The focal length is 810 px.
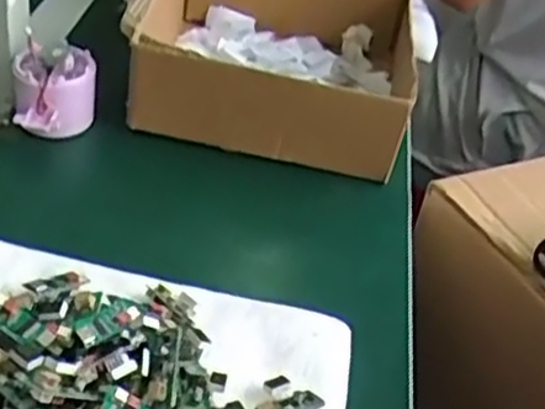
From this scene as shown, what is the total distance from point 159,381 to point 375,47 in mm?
423

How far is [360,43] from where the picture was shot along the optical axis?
708 mm

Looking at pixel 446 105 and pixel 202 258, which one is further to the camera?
pixel 446 105

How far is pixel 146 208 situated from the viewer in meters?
0.629

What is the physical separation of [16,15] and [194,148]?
0.507ft

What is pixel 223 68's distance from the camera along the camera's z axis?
0.542 meters

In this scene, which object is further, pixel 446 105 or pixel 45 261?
pixel 446 105

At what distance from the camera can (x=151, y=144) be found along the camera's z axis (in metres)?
0.598

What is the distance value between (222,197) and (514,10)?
491 millimetres

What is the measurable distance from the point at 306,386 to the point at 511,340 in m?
0.265

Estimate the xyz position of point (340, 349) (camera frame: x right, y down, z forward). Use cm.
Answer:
(3.7, 7.9, 44.9)

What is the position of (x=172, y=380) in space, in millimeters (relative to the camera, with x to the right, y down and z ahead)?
(-47, 82, 385)

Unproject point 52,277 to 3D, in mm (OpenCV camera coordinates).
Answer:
(-120, 40, 441)

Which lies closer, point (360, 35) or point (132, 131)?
point (132, 131)

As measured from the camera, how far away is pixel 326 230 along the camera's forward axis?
2.058 ft

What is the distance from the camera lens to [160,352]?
38.9 cm

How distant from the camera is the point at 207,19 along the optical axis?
71.8cm

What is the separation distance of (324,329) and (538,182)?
281 mm

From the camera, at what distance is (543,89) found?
38.24 inches

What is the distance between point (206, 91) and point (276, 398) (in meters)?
0.233

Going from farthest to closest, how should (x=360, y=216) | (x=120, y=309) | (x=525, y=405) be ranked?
(x=525, y=405), (x=360, y=216), (x=120, y=309)

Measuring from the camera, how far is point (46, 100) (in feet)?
1.795

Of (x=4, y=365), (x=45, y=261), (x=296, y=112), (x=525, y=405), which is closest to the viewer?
(x=4, y=365)
